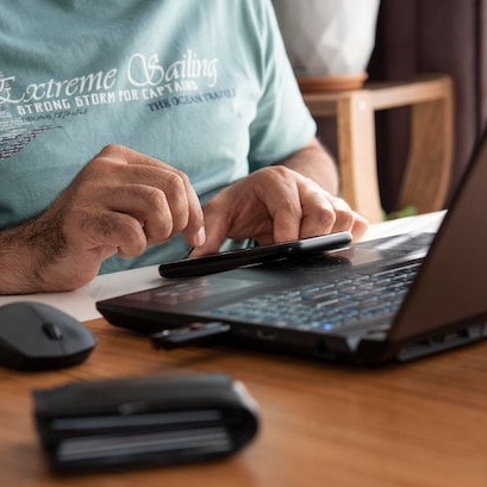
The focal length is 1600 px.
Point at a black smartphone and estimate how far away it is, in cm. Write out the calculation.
Location: (251, 255)
Opposite edges: (158, 272), (351, 238)
Span in pixels = √((351 - 158)² + (272 - 238)²) = 196 px
Physical span ≈ 14.3 cm
Distance = focal length × physical span / span in pixels = 1600 × 14.3 / 196 = 116.7 cm
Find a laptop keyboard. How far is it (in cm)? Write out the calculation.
Location: (328, 300)
Opposite edges: (213, 314), (409, 286)
Span in pixels = √((409 - 213)² + (314 - 286)²) = 198 px
Physical span ≈ 12.2 cm
Distance = focal length × physical span / span in pixels = 1600 × 12.2 / 198 = 98.6 cm
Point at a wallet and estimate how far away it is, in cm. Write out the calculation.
Location: (144, 420)
Opposite edges: (37, 428), (256, 413)
Span in pixels = √((256 - 37)² + (428 - 413)²) = 220 px
Physical span ≈ 10.9 cm
Distance = focal length × physical span / span in pixels = 1600 × 10.9 / 220 = 79.3 cm
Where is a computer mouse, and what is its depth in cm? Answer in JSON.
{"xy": [33, 337], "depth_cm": 95.3}
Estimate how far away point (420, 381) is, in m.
0.90
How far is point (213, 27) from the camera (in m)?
1.62
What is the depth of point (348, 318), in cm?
94.2
